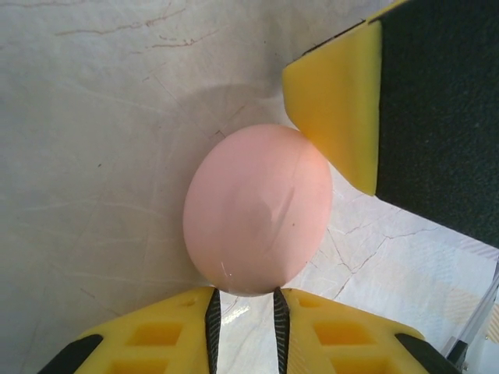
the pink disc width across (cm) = 4.4
